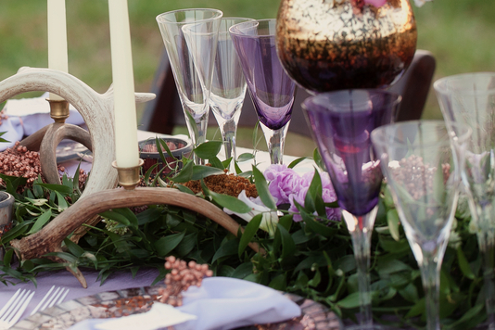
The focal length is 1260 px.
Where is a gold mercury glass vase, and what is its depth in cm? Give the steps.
Pixel: (345, 41)
Endpoints: (276, 37), (415, 44)
Size in the image = sqrt((415 - 276)**2 + (44 - 37)**2) = 139 px
Physical size ~ 12.7 cm
Distance = focal length * physical size / size in the image = 1260 * 12.7 / 139 = 115.1 cm
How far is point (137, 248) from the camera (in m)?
1.227
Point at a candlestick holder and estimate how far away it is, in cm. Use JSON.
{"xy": [100, 168], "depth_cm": 126.3}
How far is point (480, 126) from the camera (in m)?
1.094
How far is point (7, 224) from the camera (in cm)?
124.5
